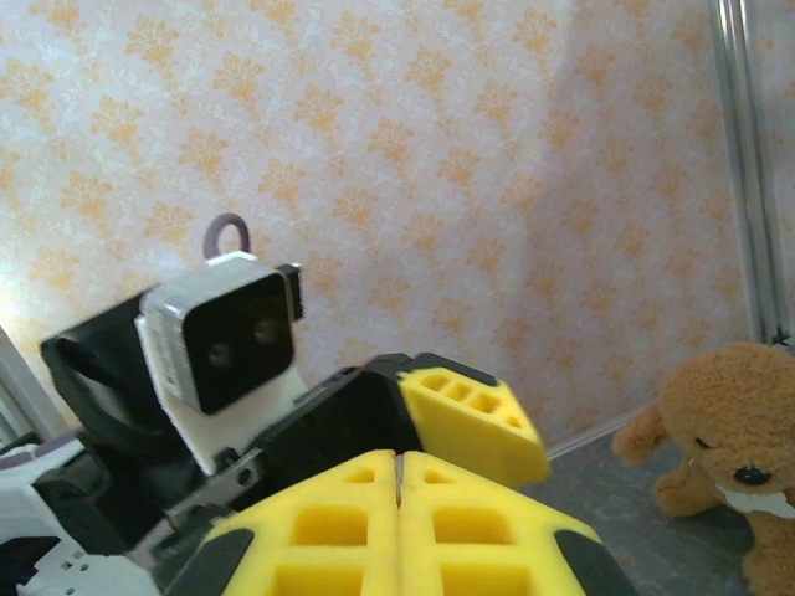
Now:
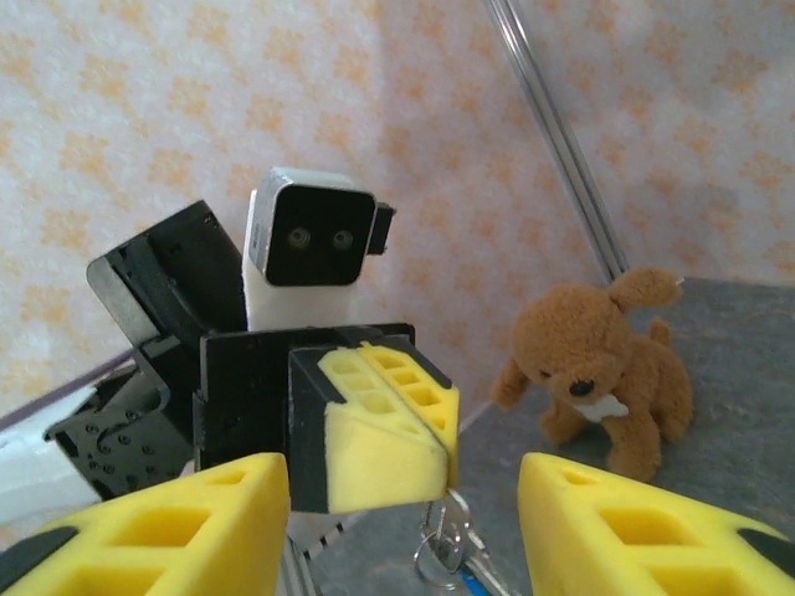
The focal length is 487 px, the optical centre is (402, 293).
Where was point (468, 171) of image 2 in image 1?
[631, 178]
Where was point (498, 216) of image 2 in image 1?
[650, 235]
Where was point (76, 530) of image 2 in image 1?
on the gripper
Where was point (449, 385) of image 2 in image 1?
moved
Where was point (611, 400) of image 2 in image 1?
[779, 498]
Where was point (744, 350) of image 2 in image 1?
out of view
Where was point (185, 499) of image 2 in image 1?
on the gripper
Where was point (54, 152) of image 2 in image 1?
[210, 69]
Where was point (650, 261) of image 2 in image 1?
out of view
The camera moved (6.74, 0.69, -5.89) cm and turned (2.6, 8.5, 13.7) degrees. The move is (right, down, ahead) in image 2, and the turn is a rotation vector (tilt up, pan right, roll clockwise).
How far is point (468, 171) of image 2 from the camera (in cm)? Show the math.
In image 1: (631, 178)
Lens distortion: small
Without the rotation = (631, 178) rotated by (-2.6, -8.5, -13.7) degrees = (518, 167)
Shift in x = 518 - 468 = 50 px
Pixels from centre = 518 - 402 = 116 px
Depth = (focal length * move right - pixels from centre * move ahead) / shift = (487 * 6.74 - 116 * (-5.89)) / 50 = (3282.38 - (-683.24)) / 50 = 3965.62 / 50 = 79.3 cm
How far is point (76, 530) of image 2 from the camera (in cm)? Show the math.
In image 1: it moves with the camera, so can't triangulate
Depth by eye ~ 6.4 cm
